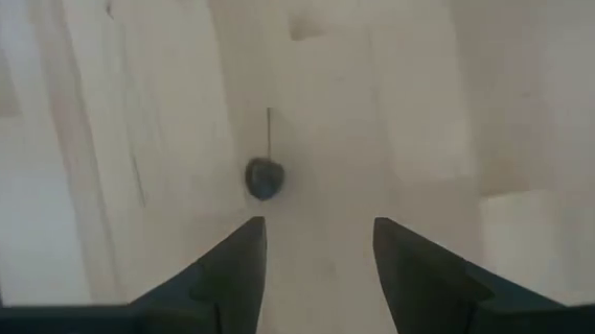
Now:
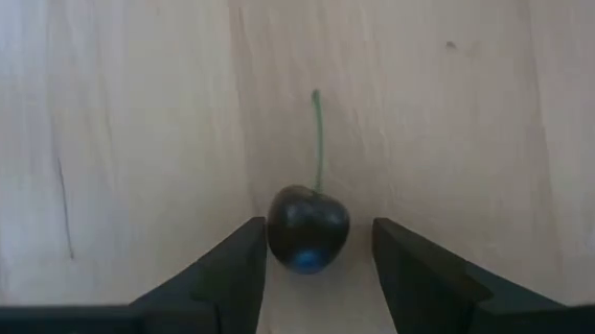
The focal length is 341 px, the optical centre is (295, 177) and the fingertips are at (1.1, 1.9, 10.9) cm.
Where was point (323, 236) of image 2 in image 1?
[273, 180]
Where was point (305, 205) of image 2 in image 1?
[263, 166]
